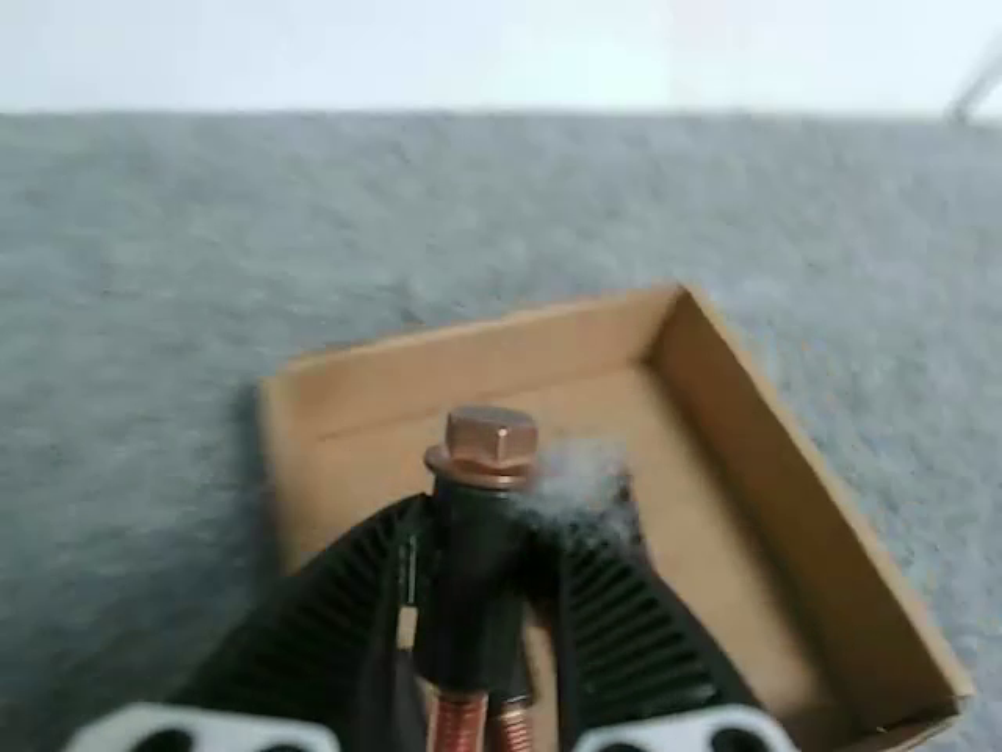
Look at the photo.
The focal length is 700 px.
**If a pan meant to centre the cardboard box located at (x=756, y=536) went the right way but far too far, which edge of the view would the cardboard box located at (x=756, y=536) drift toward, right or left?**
left

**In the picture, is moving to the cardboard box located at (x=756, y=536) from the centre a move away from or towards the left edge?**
away from

